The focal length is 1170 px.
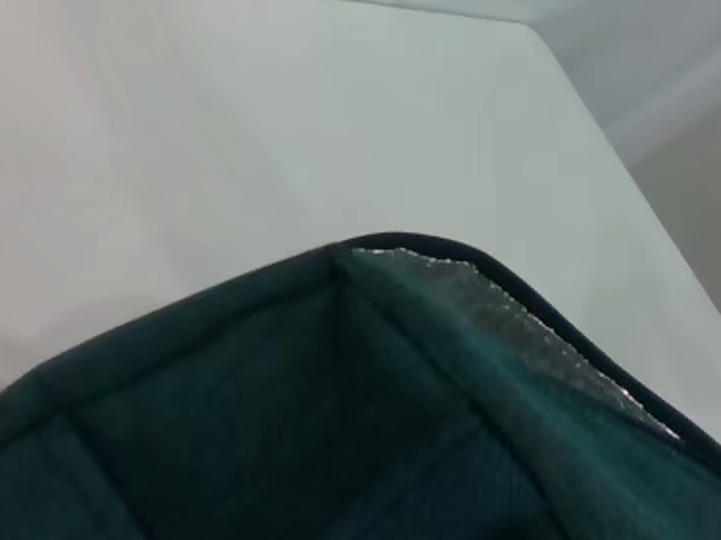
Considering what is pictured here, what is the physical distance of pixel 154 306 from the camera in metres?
0.45

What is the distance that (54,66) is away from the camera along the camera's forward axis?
47.7 cm

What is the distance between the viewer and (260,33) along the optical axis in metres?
0.60

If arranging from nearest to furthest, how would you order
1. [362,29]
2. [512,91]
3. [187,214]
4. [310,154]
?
[187,214] < [310,154] < [362,29] < [512,91]

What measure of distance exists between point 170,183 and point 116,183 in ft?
0.10

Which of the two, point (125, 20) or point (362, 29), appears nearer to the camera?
point (125, 20)

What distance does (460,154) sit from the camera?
2.316ft

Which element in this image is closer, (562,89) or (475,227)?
(475,227)

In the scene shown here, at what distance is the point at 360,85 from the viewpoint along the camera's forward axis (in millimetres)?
657

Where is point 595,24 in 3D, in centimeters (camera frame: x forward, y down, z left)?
(96.0, -20.5, -19.5)

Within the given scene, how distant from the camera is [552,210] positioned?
76.4 cm

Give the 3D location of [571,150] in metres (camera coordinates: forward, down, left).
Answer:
(0.839, -0.086, -0.153)

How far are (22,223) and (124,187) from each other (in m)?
0.06

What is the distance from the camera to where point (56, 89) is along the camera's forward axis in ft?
1.54

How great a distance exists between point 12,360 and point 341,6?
1.185ft

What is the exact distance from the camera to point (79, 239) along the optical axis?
438 mm

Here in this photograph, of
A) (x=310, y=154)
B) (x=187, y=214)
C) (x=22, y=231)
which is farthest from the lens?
(x=310, y=154)

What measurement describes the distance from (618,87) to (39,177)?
2.838 ft

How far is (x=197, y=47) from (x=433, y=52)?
232 millimetres

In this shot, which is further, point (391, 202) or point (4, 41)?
point (391, 202)

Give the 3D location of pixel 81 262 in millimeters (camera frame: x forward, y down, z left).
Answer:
(432, -3, 101)

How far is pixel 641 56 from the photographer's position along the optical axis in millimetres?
1126

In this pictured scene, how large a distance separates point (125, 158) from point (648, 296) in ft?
1.47
